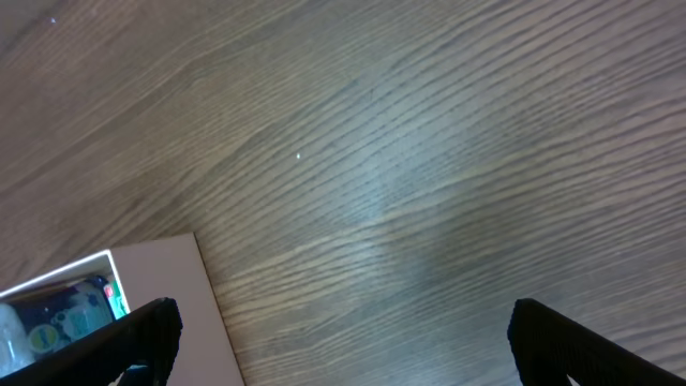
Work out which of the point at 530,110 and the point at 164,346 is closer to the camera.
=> That's the point at 164,346.
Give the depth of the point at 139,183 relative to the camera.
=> 379 mm from the camera.
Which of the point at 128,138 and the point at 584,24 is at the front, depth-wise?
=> The closer one is the point at 584,24.
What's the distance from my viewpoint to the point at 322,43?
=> It's 328 mm away.
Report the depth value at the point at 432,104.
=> 304 mm.
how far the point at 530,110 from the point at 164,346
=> Best guess: 302 mm.
